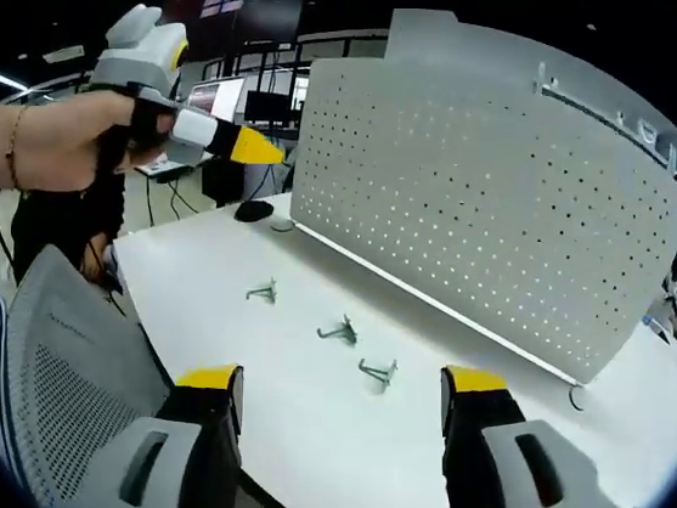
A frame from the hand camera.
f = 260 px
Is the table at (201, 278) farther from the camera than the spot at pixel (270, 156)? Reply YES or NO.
YES
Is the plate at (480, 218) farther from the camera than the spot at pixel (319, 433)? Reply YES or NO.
YES
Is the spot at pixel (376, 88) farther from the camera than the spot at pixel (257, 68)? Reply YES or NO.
NO
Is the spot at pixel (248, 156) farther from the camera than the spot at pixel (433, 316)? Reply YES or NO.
NO
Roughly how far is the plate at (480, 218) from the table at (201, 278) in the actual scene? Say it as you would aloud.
Four hundred twenty-nine millimetres
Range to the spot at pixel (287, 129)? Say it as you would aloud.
Two thousand seven hundred fifty-four millimetres
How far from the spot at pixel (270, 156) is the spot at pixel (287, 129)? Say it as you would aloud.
Two thousand nine hundred seventy-three millimetres
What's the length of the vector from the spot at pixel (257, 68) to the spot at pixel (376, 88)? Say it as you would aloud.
Five thousand two hundred forty-eight millimetres
